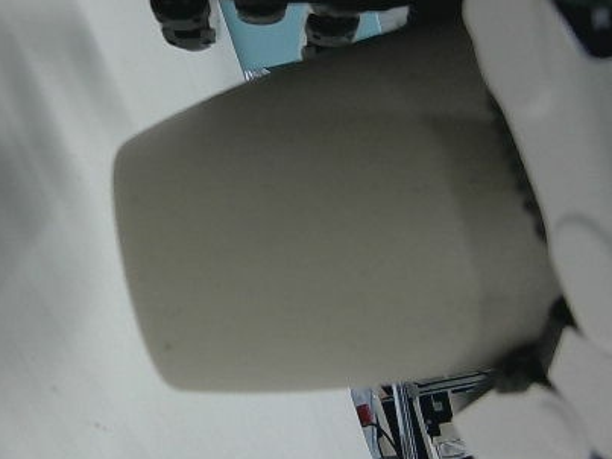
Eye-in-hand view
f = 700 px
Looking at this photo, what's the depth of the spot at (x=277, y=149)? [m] 0.115 meters or so.
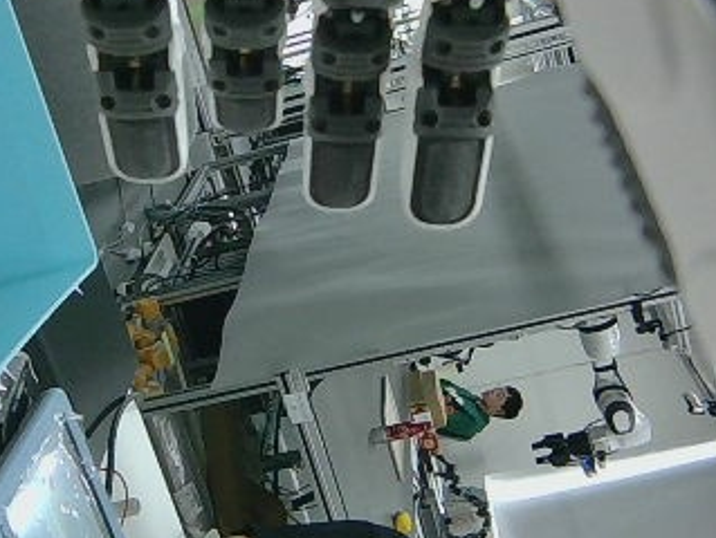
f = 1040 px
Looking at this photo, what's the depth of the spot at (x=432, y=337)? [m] 2.455 meters or so.
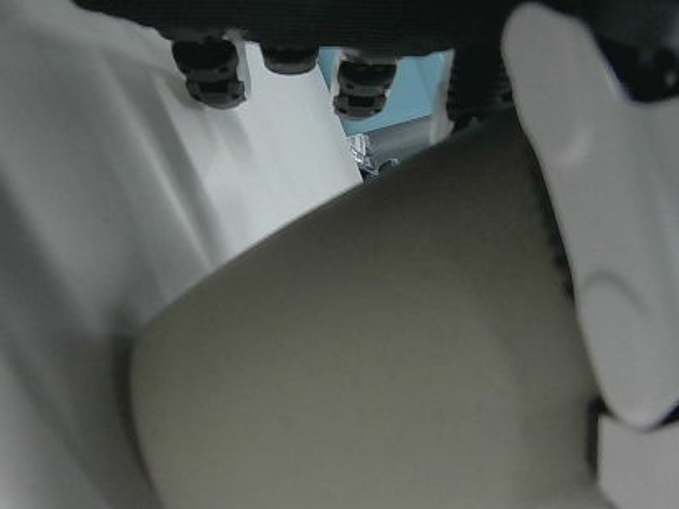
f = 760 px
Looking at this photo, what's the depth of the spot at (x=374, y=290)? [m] 0.112 meters or so.
